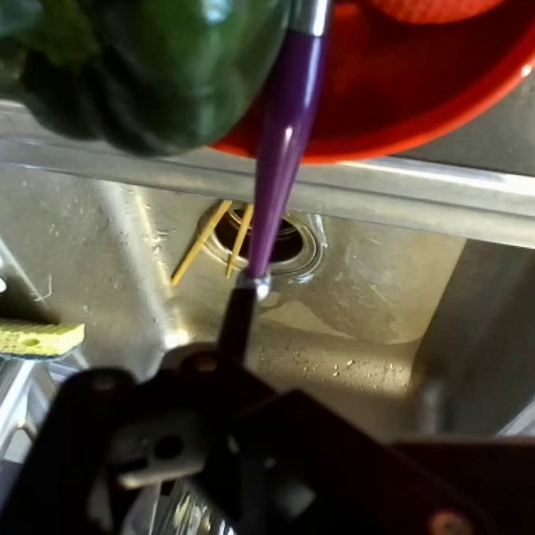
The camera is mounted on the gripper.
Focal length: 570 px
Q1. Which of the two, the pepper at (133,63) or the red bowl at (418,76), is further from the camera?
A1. The red bowl lies farther out.

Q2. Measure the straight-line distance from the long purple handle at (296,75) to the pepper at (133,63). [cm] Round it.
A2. ~6 cm

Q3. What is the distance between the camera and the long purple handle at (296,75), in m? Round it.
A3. 0.15 m or so.

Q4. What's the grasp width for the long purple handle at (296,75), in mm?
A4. 12 mm

